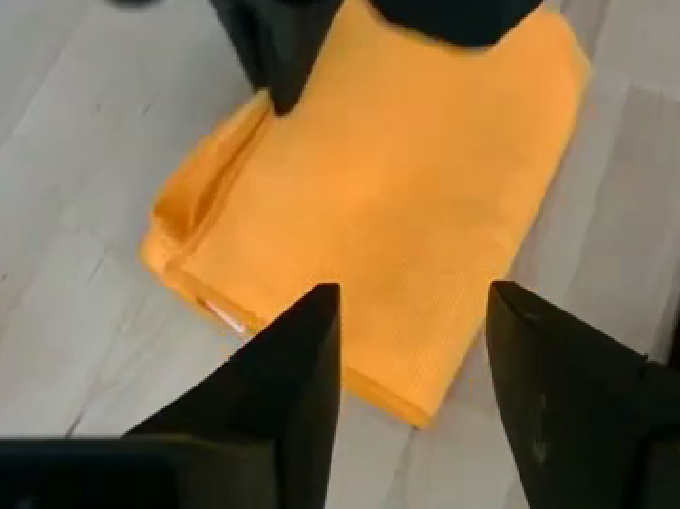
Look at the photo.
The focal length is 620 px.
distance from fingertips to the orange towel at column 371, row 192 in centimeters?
Approx. 18.0 centimeters.
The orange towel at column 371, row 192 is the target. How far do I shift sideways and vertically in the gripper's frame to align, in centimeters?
0.2 centimeters to the left; 3.5 centimeters down.
